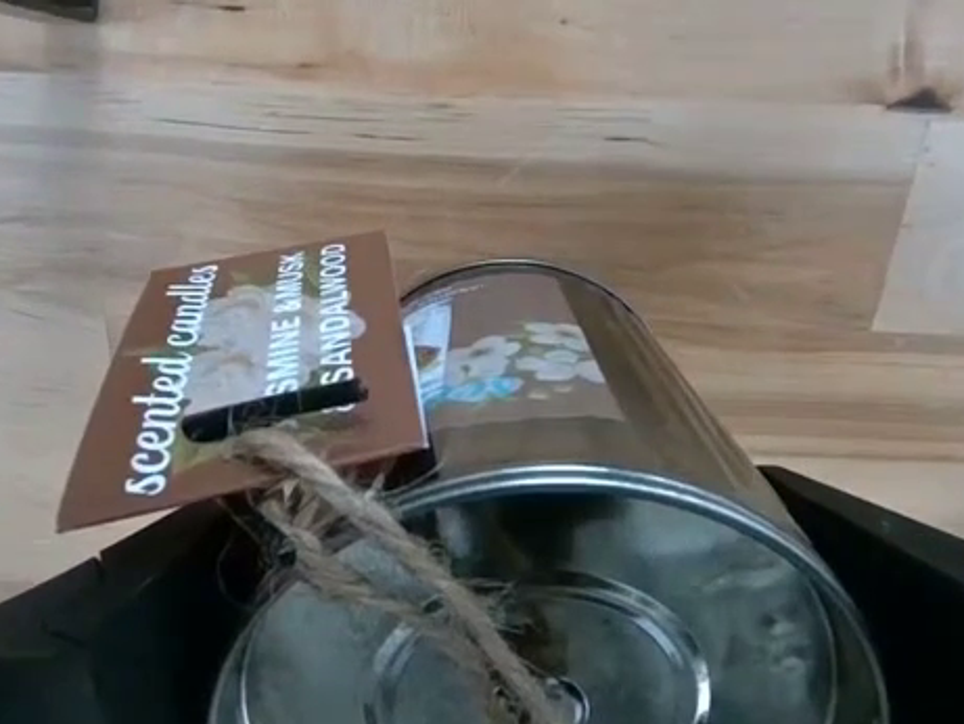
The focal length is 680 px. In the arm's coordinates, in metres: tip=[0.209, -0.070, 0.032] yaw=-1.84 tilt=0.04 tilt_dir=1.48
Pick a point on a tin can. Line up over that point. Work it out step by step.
Tin can: at (599, 503)
Going straight down, the gripper lands at: (530, 493)
Error right in the picture ≈ 0.004 m
Error up in the picture ≈ 0.020 m
Picture right, in the arm's axes = (cos(yaw), sin(yaw)) = (cos(-1.84), sin(-1.84)) = (-0.266, -0.964)
Picture up, in the arm's axes = (-sin(yaw), cos(yaw)) = (0.964, -0.266)
Move = error right × picture right + error up × picture up = 0.004 × (-0.266, -0.964) + 0.020 × (0.964, -0.266) = (0.018, -0.009) m
New position = tip + move = (0.209, -0.070) + (0.018, -0.009) = (0.227, -0.079) m
Length of the move = √(0.018² + (-0.009)²) = 0.02012 m
Lined up to begin with (within 0.02 m)? 0.02012 ≥ 0.02, so no
